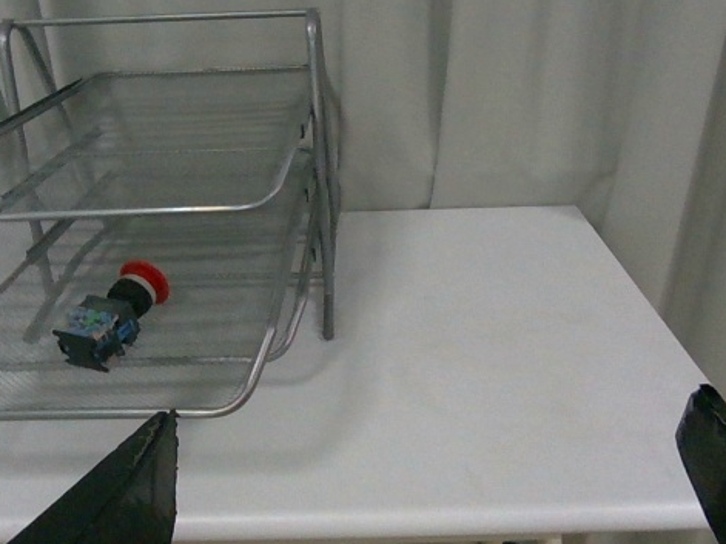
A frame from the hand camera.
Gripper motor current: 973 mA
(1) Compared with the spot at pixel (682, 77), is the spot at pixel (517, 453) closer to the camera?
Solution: Yep.
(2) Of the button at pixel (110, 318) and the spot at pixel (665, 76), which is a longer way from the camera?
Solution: The spot at pixel (665, 76).
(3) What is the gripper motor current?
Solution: 973 mA
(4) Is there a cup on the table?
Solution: No, there isn't
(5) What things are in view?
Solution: Wire rack, red push button, white table, curtain, gripper fingers
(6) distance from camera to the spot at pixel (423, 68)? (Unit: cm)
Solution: 68.4 cm.
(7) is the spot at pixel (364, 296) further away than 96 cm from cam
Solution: Nope.
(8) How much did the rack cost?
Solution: Can't tell from the photo
